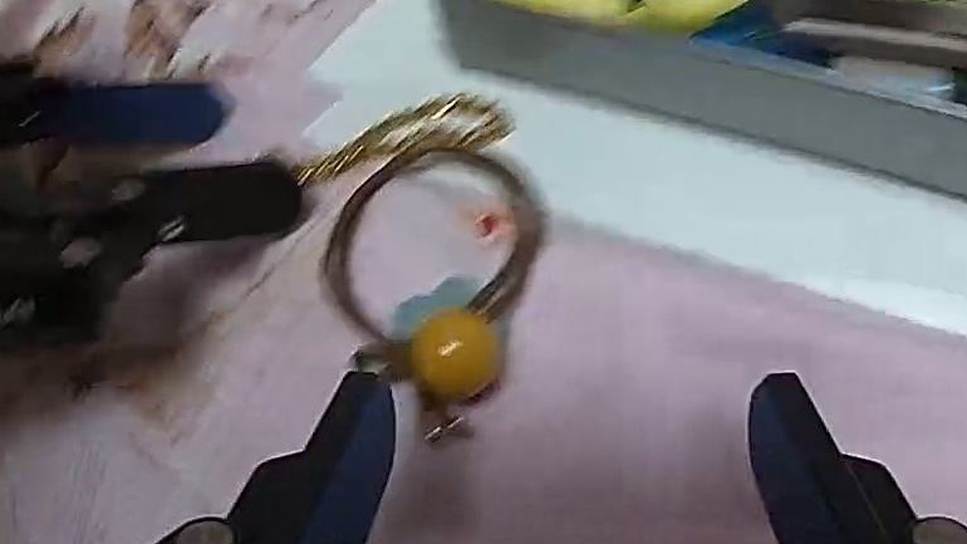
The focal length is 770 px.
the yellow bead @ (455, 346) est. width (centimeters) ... 1.8
